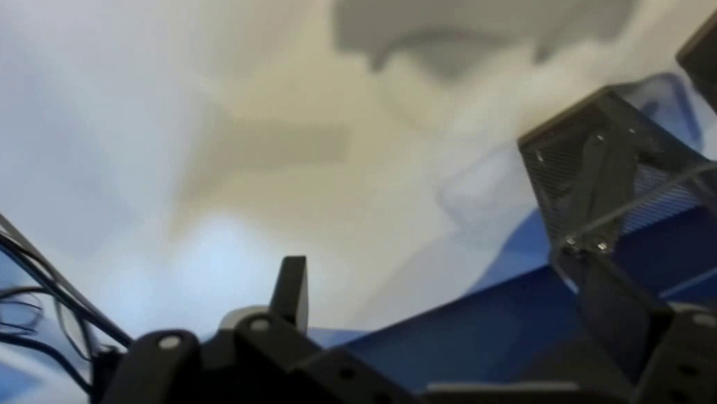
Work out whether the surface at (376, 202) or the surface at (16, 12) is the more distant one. surface at (376, 202)
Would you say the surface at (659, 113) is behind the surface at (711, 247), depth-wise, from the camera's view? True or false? True
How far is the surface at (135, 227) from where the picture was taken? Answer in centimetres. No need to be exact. 37
